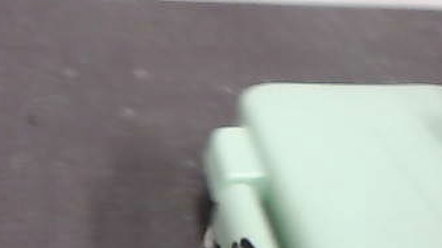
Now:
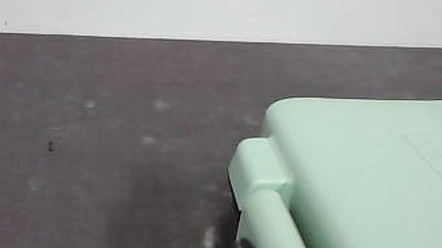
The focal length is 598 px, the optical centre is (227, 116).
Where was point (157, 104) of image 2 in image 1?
[137, 73]
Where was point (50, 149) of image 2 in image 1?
[32, 123]
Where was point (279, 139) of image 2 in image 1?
[253, 130]
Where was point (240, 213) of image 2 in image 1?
[215, 204]
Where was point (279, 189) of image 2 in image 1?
[253, 183]
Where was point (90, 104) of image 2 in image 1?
[70, 73]
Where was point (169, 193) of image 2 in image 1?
[149, 169]
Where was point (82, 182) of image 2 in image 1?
[64, 158]
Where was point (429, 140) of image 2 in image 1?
[398, 132]
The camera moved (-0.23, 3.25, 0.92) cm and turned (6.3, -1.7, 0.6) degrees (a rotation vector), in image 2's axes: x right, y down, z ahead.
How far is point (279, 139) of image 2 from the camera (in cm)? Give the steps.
Same point in image 1: (253, 130)
Lens distortion: small
With the camera's turn undone = (253, 130) rotated by (-6.3, 1.7, -0.6) degrees = (272, 196)
Shift in y = 196 - 139 = 57 px
Pixels from centre = 196 - 116 = 80 px
Depth = (focal length * move down - pixels from centre * move ahead) / shift = (598 * 3.25 - 80 * 0.92) / 57 = (1943.5 - 73.6) / 57 = 1869.9 / 57 = 32.8 cm
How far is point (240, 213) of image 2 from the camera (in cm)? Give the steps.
Same point in image 1: (215, 204)
Lens distortion: small
With the camera's turn undone = (215, 204) rotated by (-6.3, 1.7, -0.6) degrees = (234, 273)
Shift in y = 273 - 213 = 60 px
Pixels from centre = 273 - 116 = 157 px
Depth = (focal length * move down - pixels from centre * move ahead) / shift = (598 * 3.25 - 157 * 0.92) / 60 = (1943.5 - 144.44) / 60 = 1799.06 / 60 = 30.0 cm
